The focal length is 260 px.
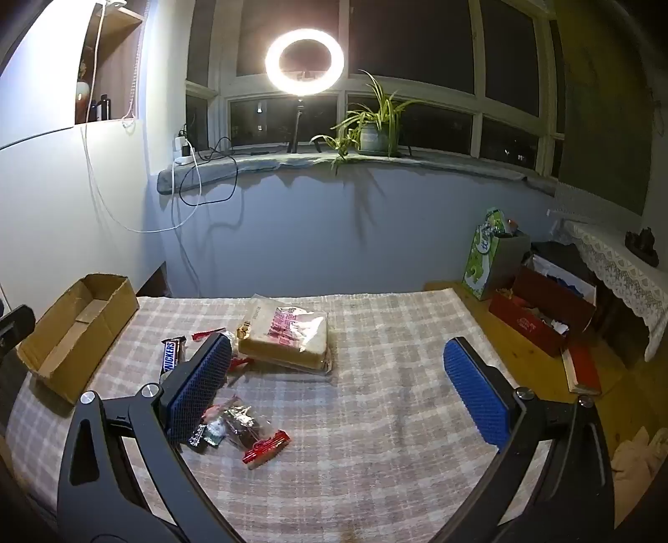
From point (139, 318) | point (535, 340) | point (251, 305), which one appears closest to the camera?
point (251, 305)

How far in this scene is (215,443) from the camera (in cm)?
19.3

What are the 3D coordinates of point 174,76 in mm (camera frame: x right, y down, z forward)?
(-619, -720, 635)

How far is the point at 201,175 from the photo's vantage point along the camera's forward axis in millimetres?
672

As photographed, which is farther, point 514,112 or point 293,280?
point 514,112

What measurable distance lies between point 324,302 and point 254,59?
1.44m

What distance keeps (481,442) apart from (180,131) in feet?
3.91

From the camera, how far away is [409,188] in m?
0.75

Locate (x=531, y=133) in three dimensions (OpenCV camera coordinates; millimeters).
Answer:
(1452, -970, 1311)

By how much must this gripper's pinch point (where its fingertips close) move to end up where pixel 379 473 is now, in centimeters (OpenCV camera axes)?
(3.9, 15.8, 4.9)

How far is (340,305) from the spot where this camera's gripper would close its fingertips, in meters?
0.29

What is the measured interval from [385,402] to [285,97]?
1500 millimetres

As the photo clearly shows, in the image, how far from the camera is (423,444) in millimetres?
202

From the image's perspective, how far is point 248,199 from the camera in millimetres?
728

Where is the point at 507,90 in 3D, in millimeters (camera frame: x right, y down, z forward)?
(1183, -1197, 1161)

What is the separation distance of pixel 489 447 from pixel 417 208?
0.71 m

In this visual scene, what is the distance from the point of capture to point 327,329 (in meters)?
0.32

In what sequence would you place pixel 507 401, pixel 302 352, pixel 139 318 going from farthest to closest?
1. pixel 139 318
2. pixel 302 352
3. pixel 507 401

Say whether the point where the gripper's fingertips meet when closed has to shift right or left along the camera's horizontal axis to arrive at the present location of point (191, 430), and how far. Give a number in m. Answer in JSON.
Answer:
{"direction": "left", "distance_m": 0.050}

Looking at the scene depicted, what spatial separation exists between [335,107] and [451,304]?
1.29 m

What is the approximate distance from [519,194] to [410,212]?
0.47 metres

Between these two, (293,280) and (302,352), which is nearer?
(302,352)

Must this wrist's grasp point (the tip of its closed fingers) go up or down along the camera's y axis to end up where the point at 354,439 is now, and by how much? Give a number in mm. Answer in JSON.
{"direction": "down", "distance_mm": 139}

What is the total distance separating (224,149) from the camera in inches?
50.63

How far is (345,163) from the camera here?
0.70 metres

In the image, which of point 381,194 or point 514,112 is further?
point 514,112

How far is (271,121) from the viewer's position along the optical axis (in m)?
1.29
